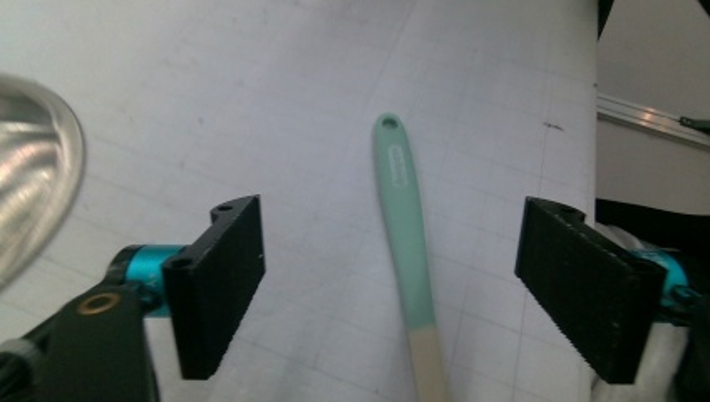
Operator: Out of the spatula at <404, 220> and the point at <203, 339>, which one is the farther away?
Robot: the spatula at <404, 220>
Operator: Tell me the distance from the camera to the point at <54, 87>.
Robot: 19.5cm
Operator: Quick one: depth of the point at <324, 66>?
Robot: 21.3cm
